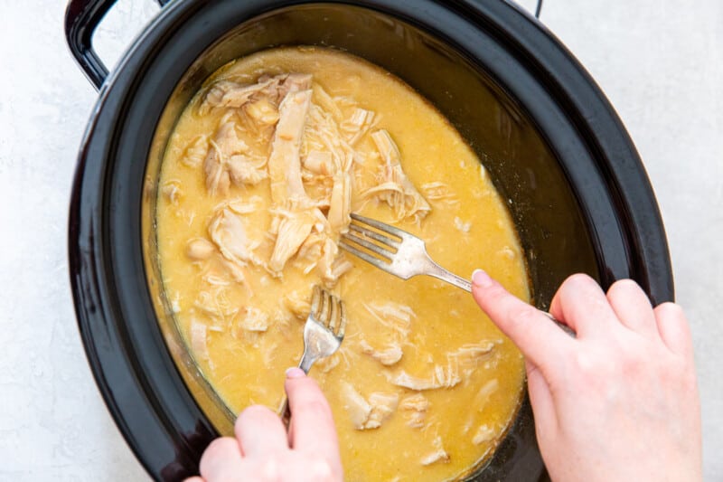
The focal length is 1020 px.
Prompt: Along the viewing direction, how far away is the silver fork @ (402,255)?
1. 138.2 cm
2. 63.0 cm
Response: 2

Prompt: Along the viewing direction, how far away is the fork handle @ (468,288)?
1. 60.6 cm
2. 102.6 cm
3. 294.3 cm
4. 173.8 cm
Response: 1

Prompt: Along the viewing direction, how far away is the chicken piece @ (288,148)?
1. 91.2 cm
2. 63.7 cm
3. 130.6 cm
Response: 2

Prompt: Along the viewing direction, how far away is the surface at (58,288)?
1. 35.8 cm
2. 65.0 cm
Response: 2

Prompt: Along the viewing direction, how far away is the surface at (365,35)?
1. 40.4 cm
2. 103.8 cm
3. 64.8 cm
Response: 3

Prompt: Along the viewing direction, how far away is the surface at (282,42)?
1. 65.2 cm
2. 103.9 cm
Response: 1

